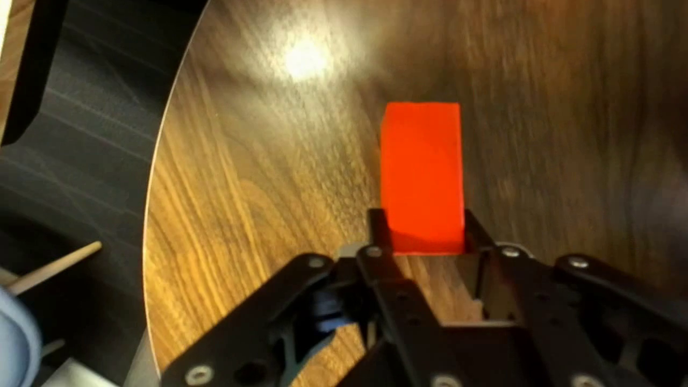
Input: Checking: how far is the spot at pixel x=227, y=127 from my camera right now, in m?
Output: ~0.227 m
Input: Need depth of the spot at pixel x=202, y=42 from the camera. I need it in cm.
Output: ~21.4 cm
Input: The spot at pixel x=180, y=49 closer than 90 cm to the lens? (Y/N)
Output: N
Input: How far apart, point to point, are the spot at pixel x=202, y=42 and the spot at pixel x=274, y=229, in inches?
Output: ~4.5 in
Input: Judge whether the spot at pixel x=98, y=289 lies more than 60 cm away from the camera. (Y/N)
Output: Y
